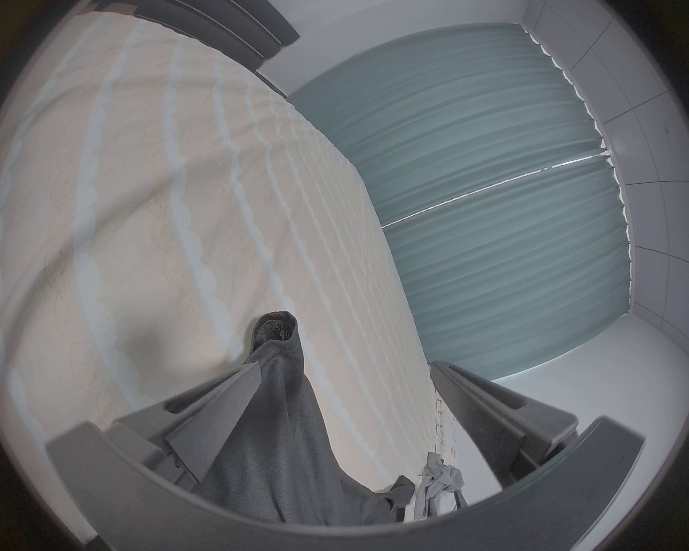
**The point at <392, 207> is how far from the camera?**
1368 mm

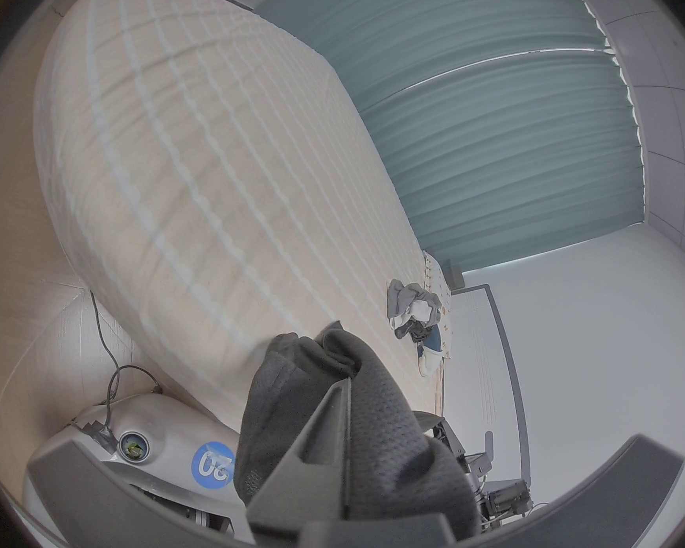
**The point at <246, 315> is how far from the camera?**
254 mm

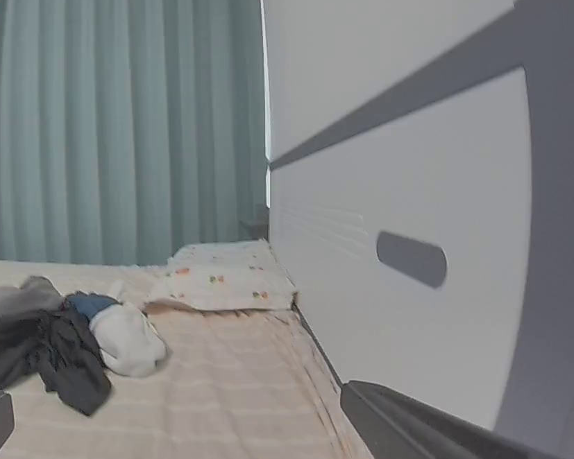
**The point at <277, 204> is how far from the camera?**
1317 mm

